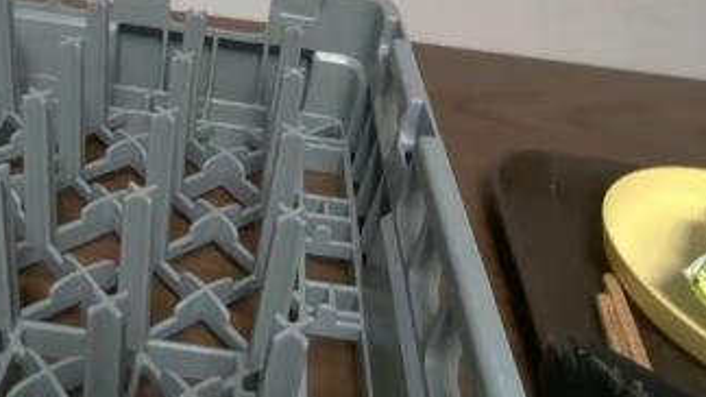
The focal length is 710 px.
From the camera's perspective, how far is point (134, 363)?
281 millimetres

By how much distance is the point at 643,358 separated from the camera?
14.30 inches

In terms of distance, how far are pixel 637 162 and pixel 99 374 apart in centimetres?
42.9

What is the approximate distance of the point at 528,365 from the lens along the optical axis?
13.75 inches

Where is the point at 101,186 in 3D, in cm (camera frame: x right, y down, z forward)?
(-12.8, -0.5, 34.5)

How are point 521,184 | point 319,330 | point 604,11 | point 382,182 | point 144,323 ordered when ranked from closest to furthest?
point 144,323 < point 319,330 < point 382,182 < point 521,184 < point 604,11

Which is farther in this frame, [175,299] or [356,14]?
[356,14]

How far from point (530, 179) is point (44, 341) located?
12.13 inches

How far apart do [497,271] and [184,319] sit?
0.177m

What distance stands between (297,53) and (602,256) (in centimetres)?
20.6

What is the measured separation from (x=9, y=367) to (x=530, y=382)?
0.732 feet

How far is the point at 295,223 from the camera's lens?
0.814 ft

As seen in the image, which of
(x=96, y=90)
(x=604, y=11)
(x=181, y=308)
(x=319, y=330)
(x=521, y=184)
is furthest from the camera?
(x=604, y=11)

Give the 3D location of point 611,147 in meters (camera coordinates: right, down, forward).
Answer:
(0.180, -0.038, 0.544)

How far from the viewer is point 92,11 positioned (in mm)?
400

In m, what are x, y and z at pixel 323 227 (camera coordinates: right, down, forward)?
(-0.016, 0.014, 0.361)

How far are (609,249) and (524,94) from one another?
21.0 cm

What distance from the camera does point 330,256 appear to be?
1.209ft

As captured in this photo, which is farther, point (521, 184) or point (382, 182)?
point (521, 184)

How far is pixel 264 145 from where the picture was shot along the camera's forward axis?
41.4cm

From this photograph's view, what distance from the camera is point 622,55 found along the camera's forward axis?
672mm

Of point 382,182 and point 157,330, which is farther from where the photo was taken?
point 382,182

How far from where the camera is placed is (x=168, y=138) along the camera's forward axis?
0.286 meters
